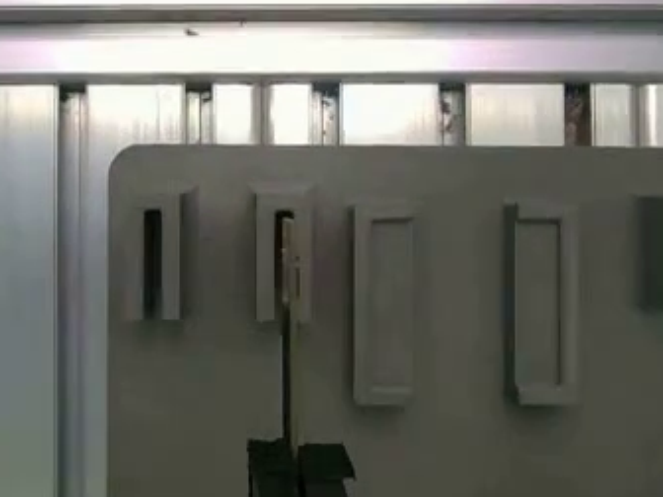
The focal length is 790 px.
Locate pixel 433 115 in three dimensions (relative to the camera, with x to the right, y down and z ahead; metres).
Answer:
(0.031, -0.042, 0.247)

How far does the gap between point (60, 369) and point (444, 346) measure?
118mm

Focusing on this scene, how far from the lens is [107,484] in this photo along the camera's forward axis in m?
0.237

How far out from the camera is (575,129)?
255 millimetres

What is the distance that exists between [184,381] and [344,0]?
0.418ft

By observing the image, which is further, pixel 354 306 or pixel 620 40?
pixel 620 40

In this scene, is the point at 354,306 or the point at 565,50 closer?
the point at 354,306

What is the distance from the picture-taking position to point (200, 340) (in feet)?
0.777

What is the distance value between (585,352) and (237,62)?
0.453 ft

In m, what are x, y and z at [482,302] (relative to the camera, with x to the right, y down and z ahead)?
(0.045, 0.016, 0.245)

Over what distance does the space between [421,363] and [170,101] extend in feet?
0.364

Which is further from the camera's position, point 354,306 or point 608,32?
point 608,32

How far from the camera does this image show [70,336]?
240 millimetres

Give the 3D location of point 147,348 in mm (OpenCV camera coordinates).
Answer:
(-56, 30, 236)

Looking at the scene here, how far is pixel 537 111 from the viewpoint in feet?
0.823

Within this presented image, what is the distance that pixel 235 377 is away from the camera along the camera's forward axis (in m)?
0.239

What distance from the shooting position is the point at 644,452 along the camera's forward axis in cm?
25.3

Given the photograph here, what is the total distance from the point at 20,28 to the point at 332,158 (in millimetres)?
107

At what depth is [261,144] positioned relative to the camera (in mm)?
236

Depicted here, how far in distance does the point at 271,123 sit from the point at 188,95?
0.028 m

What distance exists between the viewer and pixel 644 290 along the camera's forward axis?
0.809 ft
